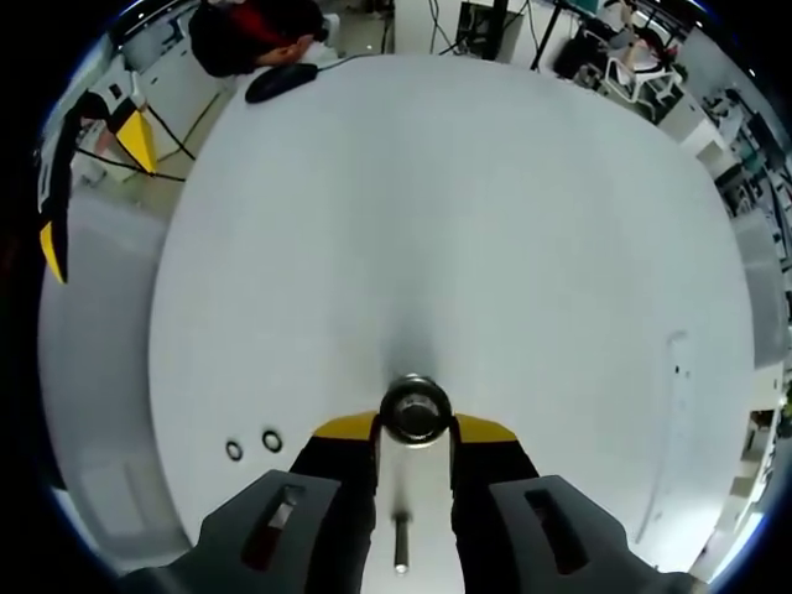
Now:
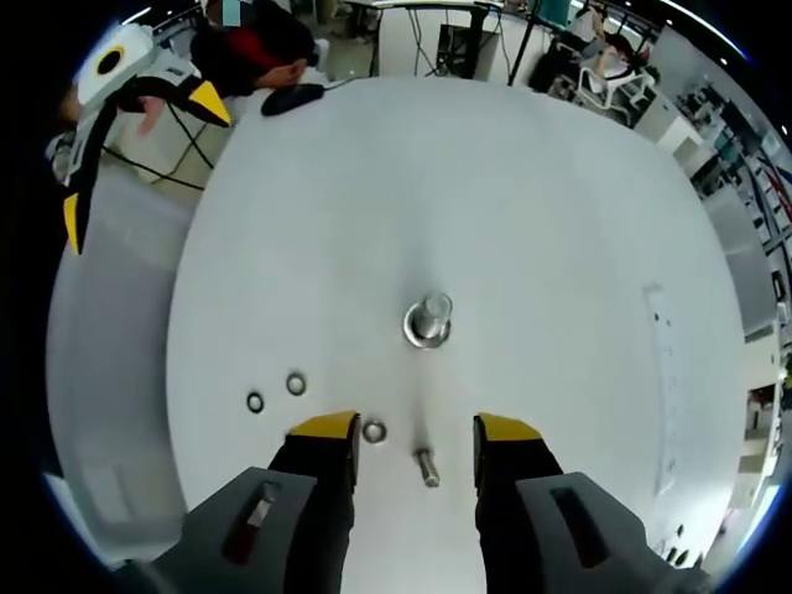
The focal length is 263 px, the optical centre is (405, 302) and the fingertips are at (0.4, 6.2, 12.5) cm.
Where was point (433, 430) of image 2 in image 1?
[415, 497]
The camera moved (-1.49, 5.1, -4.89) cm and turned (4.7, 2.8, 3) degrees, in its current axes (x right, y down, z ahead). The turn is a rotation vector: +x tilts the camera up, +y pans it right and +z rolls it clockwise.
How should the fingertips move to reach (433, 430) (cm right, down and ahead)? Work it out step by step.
In image 1: (415, 497)
Lens distortion: too large to triangulate
Depth: about 19.0 cm
Right of the camera: about 2.2 cm
Down from the camera: about 10.1 cm
Offset = (right, down, depth) - fingertips = (2.2, 10.1, 19.0) - (0.4, 6.2, 12.5) = (1.8, 3.9, 6.5) cm
Would the fingertips close on that exact spot? no
